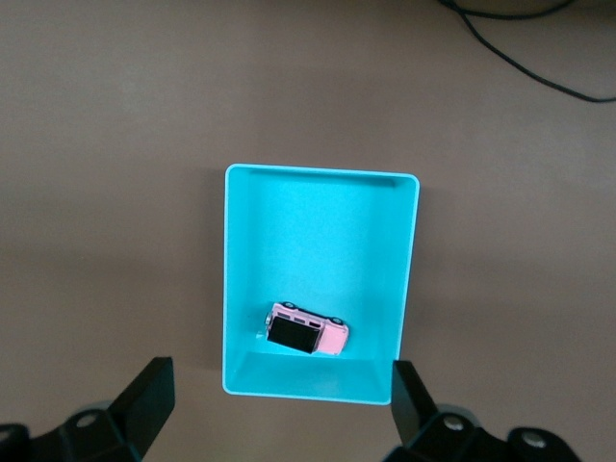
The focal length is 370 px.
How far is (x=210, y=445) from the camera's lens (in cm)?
64.3

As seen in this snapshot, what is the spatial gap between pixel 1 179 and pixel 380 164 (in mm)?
581

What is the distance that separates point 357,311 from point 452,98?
347 millimetres

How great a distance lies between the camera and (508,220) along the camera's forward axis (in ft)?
1.840

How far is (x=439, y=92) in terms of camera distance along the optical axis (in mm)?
532

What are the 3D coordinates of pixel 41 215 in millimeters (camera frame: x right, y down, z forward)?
(-421, -27, 578)

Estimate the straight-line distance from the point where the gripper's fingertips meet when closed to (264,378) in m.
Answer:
0.413

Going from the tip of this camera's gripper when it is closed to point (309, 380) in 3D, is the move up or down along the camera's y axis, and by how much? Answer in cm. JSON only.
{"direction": "down", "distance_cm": 15.9}

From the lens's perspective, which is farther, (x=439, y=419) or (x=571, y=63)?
(x=571, y=63)

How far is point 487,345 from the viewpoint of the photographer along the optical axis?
0.596 m

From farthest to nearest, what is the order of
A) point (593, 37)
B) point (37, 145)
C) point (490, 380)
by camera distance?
point (490, 380), point (37, 145), point (593, 37)

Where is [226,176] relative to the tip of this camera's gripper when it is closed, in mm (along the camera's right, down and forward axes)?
(-93, -129, 300)

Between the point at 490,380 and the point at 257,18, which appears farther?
the point at 490,380

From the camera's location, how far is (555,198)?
55.3cm

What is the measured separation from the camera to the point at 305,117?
543 millimetres

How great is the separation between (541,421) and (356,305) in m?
0.374

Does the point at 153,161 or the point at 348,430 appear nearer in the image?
the point at 153,161

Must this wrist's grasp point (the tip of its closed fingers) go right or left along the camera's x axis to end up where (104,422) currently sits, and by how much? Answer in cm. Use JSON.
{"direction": "left", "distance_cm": 4.9}

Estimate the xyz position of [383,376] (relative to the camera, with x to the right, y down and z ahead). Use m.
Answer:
(0.107, 0.212, 0.545)

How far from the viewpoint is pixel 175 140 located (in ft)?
1.813

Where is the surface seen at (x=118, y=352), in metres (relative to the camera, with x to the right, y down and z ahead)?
(-0.319, 0.200, 0.615)

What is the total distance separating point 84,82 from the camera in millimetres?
542

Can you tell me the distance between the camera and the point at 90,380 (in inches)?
24.61

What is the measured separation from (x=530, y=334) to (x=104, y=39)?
2.581 feet

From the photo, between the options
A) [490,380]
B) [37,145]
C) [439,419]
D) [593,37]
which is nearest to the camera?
[439,419]

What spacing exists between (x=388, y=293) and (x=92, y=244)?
1.521ft

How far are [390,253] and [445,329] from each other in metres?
0.172
